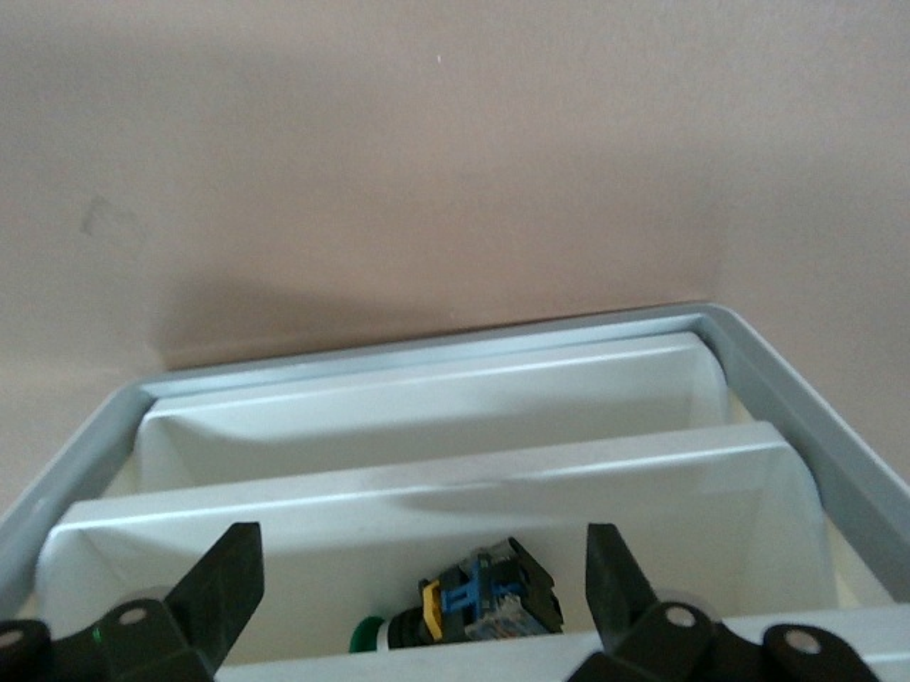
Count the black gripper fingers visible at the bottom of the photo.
Two fingers
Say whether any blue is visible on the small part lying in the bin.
Yes, the part has some blue on it.
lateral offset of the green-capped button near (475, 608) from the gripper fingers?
0.6 in to the right.
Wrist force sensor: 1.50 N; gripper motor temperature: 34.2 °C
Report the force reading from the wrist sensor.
The wrist force sensor reads 1.50 N.
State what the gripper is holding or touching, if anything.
The gripper isn't visibly holding anything.
